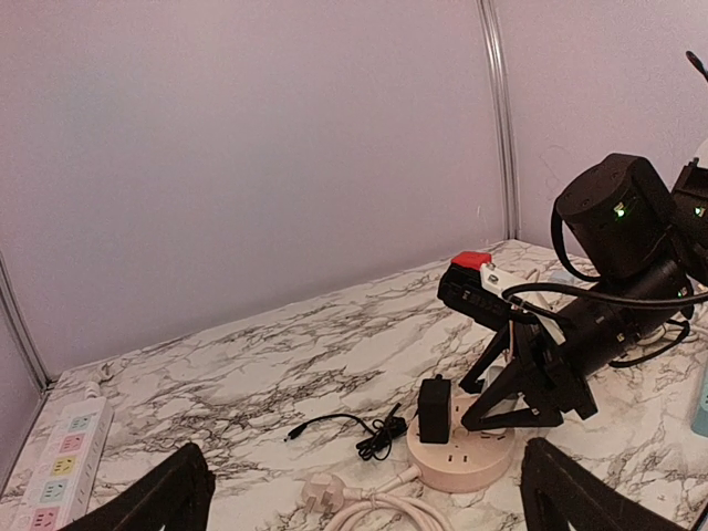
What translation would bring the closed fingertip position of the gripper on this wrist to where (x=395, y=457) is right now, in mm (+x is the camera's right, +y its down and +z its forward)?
(33, 125, 238)

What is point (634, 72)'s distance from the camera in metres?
0.524

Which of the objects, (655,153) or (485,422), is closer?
(485,422)

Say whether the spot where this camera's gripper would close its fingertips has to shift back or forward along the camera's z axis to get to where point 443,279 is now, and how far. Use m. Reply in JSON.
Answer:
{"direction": "forward", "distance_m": 0.171}

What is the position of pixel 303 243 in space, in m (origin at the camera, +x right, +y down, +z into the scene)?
(-0.115, -0.059, 0.750)

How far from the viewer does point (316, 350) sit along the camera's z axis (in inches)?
21.86

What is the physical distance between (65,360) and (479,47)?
3.962 ft

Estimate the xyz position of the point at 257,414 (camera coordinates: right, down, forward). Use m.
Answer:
(-0.126, 0.172, 0.422)

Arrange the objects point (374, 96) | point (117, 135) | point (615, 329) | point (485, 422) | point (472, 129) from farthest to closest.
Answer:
point (472, 129)
point (374, 96)
point (117, 135)
point (485, 422)
point (615, 329)

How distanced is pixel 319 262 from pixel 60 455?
58.8 cm

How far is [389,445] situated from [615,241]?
10.68 inches

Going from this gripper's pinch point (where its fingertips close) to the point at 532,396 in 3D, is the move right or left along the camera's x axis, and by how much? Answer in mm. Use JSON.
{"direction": "right", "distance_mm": 121}

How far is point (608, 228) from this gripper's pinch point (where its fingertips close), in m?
0.196

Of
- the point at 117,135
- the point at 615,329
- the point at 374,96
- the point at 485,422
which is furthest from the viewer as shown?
the point at 374,96

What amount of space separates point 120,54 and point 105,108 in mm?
108

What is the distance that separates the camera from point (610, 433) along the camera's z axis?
290 millimetres

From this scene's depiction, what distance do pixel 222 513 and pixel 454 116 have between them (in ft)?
2.898

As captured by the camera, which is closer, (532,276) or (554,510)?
(554,510)

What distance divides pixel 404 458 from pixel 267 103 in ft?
2.097

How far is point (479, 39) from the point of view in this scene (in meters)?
0.809

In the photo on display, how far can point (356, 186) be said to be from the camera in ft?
2.523

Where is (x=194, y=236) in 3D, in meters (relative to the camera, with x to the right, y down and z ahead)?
(-0.314, -0.069, 0.656)

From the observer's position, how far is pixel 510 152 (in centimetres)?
90.0

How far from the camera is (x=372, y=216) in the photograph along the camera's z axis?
2.624 ft

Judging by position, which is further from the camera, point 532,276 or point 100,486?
point 532,276

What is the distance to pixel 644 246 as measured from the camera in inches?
7.38

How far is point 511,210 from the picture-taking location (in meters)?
0.949
